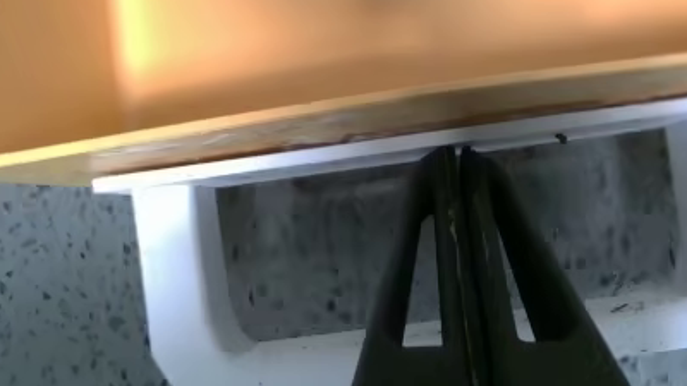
From where this photo was taken, how far away is pixel (610, 364)? Answer in m. No need to be exact. Leave out the unit.
Answer: 0.07
Please determine how far apart the white loop handle at (198, 349) and pixel (591, 378) are. Answer in m. No need to be exact. Leave out the unit.
Answer: 0.09
Kindly provide the distance between pixel (610, 364) and pixel (328, 47). Answer in m. No need to be exact. Leave out the unit.
Answer: 0.10
hey which is further back, pixel (591, 378) or the white loop handle at (198, 349)
Answer: white loop handle at (198, 349)
i need the depth for pixel (332, 290)
Answer in m. No need to be exact. Leave out the unit.
Answer: 0.17
